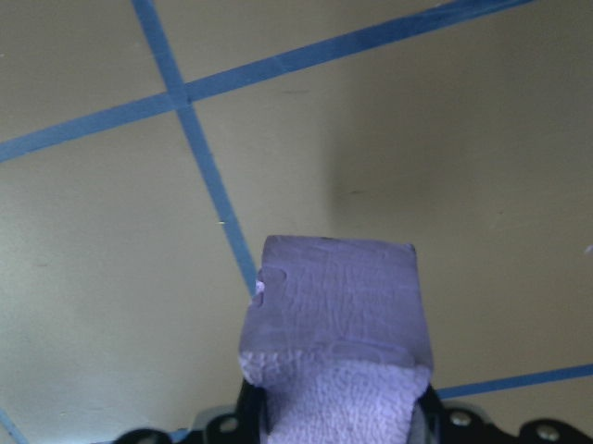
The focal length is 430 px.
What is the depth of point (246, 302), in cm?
26.5
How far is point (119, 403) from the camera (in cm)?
30.7
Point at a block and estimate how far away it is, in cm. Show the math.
Pixel: (338, 338)
Edges: (240, 339), (429, 339)
Size in the image = 429 - 240 = 189 px
True size: about 5.6 cm
Distance from the camera = focal length * true size / size in the image = 430 * 5.6 / 189 = 12.7 cm
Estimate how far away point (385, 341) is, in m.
0.123
